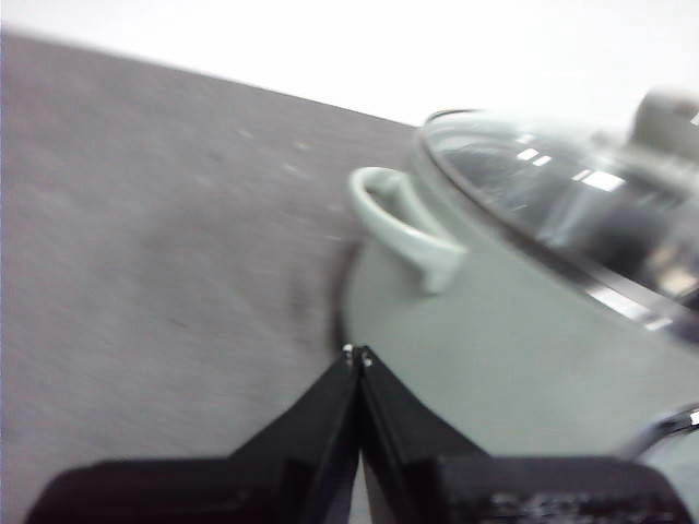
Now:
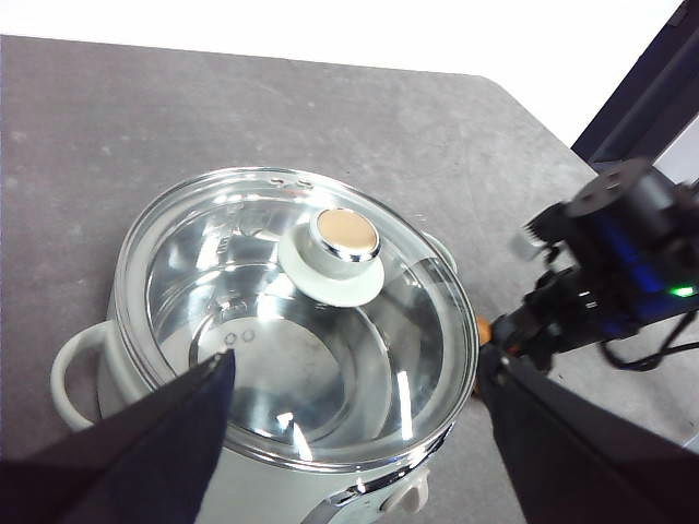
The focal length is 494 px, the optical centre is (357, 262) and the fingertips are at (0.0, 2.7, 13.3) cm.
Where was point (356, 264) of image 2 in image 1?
out of view
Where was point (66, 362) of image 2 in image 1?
[366, 180]
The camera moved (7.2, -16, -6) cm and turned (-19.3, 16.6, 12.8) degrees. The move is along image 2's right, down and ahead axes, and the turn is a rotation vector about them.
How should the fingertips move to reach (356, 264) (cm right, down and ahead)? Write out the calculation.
Match in image 1: out of view, so can't triangulate
Depth ~ 28.6 cm
Right of the camera = (x - centre x) * depth / focal length = (356 - 357) * 28.6 / 494 = -0.1 cm
Down from the camera = (y - centre y) * depth / focal length = (264 - 262) * 28.6 / 494 = 0.1 cm
From the fingertips = (right, down, depth) - fingertips = (-0.1, 0.1, 28.6) - (0.0, 2.7, 13.3) = (-0.1, -2.6, 15.3) cm
Between the fingers? no
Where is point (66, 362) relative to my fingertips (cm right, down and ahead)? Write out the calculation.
Match in image 1: (366, 180)
Lens distortion: small
Without the rotation = (366, 180) rotated by (19.3, -16.6, -12.8) degrees = (168, 1)
Disparity in y = 1 - 362 = -361 px
Pixels from centre = 1 - 262 = -261 px
Depth = (focal length * move down - pixels from centre * move ahead) / disparity = (494 * (-16) - (-261) * (-6)) / (-361) = (-7904 - 1566) / (-361) = -9470 / (-361) = 26.2 cm
Right of the camera = (x - centre x) * depth / focal length = (66 - 357) * 26.2 / 494 = -15.4 cm
Down from the camera = (y - centre y) * depth / focal length = (362 - 262) * 26.2 / 494 = 5.3 cm
From the fingertips = (right, down, depth) - fingertips = (-15.4, 5.3, 26.2) - (0.0, 2.7, 13.3) = (-15.4, 2.6, 12.9) cm
Between the fingers? no
